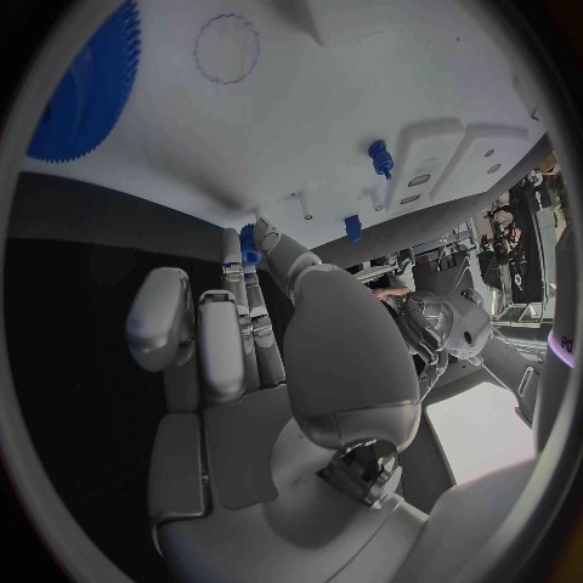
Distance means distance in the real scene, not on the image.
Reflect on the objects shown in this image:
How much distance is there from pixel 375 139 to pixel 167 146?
0.122m

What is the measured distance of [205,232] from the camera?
15.9cm

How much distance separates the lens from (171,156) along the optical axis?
62 millimetres

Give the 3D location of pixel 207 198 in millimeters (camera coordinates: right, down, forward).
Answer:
(-57, -54, 103)

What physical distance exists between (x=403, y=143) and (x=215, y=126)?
0.390ft

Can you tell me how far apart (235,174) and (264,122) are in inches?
1.40

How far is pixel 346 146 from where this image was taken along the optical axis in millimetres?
87

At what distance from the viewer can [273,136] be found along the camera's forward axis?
0.239 feet

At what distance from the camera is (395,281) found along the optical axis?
1513 millimetres

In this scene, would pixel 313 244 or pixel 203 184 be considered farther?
pixel 313 244

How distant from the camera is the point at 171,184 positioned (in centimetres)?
7.8

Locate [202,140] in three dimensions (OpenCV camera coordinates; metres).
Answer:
(-0.042, -0.060, 0.062)

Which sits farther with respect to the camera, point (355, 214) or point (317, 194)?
point (355, 214)

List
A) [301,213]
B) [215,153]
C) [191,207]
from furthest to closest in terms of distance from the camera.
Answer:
1. [301,213]
2. [191,207]
3. [215,153]

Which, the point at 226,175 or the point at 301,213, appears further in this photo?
the point at 301,213

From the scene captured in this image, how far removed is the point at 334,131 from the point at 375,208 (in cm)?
8.9

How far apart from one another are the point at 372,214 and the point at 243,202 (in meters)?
0.166

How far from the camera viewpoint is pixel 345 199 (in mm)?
151

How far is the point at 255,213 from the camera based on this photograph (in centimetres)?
14.0

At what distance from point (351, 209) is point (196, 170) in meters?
0.161

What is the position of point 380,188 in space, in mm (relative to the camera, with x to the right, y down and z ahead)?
(95, -83, 137)

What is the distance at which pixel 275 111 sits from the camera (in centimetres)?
5.9

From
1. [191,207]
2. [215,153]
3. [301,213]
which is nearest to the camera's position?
[215,153]
